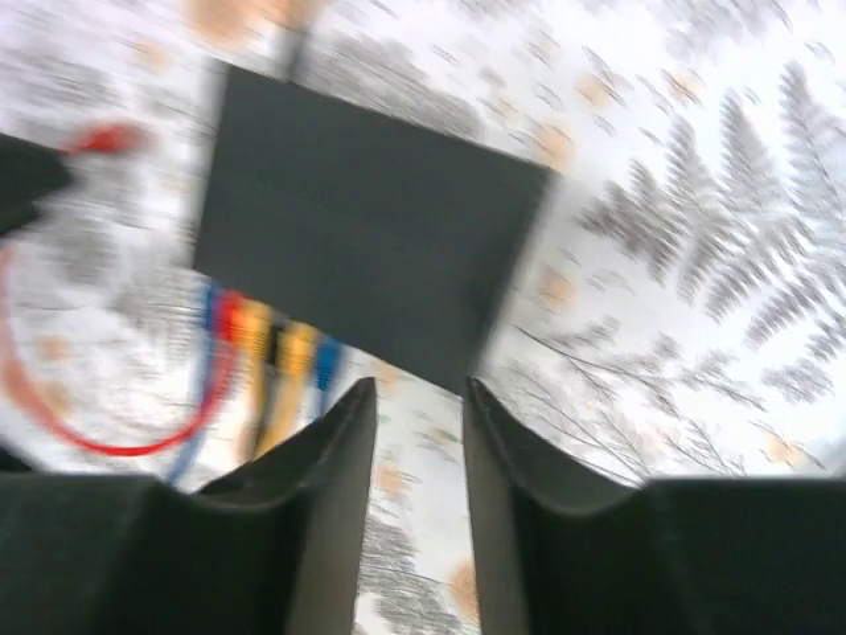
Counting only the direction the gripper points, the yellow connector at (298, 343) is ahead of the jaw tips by 7.5cm.
